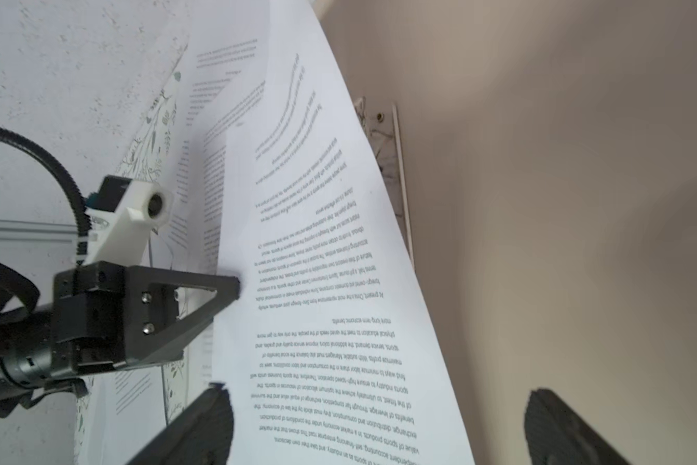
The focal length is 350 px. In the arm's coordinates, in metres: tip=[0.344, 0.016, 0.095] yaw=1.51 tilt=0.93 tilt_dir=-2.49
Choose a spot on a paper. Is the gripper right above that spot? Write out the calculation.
Paper: pixel (350, 451)
Spot straight below the gripper: (492, 360)
Gap right in the picture ≈ -0.088 m
Gap up in the picture ≈ -0.056 m
Picture right, in the arm's axes = (cos(yaw), sin(yaw)) = (cos(1.51), sin(1.51)) = (0.061, 0.998)
Picture up, in the arm's axes = (-sin(yaw), cos(yaw)) = (-0.998, 0.061)
Move = gap right × picture right + gap up × picture up = -0.088 × (0.061, 0.998) + (-0.056) × (-0.998, 0.061) = (0.051, -0.091) m
Goal = tip + move = (0.344, 0.016) + (0.051, -0.091) = (0.395, -0.075) m
Distance to move = √(0.051² + (-0.091)²) = 0.104 m
Lined up (within 0.02 m)? 0.104 ≥ 0.02, so no
